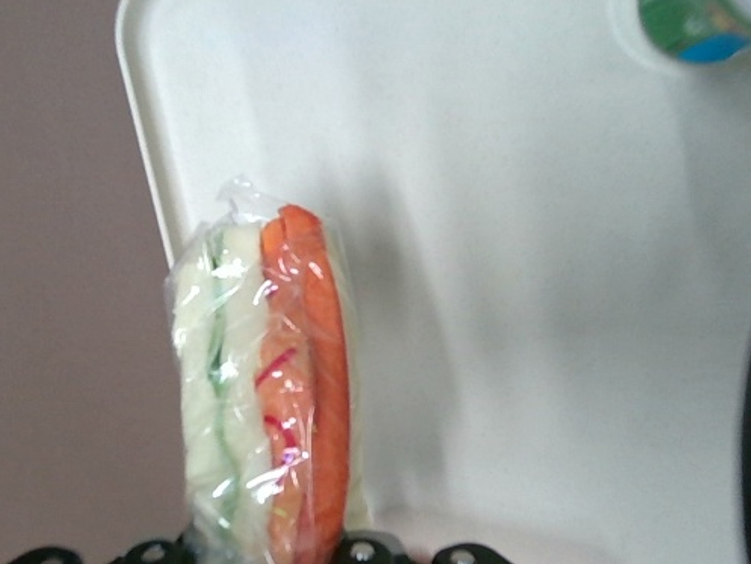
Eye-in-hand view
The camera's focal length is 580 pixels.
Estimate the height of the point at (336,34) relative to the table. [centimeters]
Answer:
0.0
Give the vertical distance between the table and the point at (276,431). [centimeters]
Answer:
14.2
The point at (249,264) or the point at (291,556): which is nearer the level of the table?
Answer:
point at (249,264)
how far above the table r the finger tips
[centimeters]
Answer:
12.2
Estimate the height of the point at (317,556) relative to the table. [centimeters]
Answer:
15.7
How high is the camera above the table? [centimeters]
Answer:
25.5
